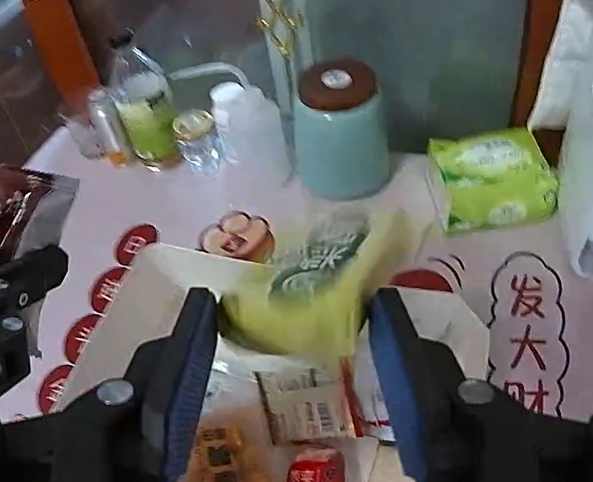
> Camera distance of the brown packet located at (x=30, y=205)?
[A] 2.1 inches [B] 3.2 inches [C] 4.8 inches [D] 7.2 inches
[D] 7.2 inches
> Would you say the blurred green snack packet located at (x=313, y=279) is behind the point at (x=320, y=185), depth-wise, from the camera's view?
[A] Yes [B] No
[B] No
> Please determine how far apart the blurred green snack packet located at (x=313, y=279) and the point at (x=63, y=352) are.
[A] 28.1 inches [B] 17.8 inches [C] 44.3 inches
[B] 17.8 inches
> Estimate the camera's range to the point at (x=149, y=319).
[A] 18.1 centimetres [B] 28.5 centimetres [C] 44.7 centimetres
[C] 44.7 centimetres
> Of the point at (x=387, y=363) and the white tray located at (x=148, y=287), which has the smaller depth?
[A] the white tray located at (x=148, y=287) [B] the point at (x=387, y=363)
[B] the point at (x=387, y=363)
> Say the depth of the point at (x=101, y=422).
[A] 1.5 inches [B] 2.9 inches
[B] 2.9 inches
